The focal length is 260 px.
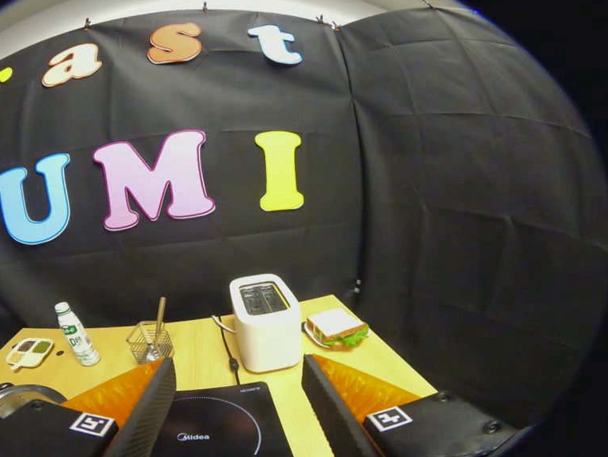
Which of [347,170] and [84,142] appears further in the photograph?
[347,170]

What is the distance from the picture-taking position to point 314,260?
98.9 cm

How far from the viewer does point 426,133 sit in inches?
31.18

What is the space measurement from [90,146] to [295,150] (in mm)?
707

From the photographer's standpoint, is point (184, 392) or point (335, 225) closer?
point (184, 392)

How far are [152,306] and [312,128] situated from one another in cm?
94.9

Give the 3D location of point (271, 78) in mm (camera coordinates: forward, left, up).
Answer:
(814, 77, 644)

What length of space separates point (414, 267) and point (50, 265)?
4.358 ft

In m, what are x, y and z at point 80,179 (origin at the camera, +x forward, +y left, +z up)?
(0.566, 0.685, 0.201)

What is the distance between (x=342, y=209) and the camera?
1.012 meters

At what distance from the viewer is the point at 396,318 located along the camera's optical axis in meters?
0.956

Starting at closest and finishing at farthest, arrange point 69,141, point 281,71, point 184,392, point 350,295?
point 184,392 → point 69,141 → point 281,71 → point 350,295

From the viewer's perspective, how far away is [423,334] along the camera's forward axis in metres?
0.860

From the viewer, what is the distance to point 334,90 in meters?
0.940

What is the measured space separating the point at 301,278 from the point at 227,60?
991 millimetres

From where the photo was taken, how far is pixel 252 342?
16.91 inches

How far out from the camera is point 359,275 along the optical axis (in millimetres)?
1102

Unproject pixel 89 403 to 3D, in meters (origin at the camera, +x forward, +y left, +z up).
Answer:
(0.051, 0.080, -0.081)

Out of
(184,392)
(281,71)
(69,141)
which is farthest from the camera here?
(281,71)

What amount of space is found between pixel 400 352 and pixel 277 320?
31.43 inches

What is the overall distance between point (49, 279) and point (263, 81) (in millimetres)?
1149

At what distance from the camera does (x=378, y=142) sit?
94.8cm

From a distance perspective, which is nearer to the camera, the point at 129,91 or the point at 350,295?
the point at 129,91
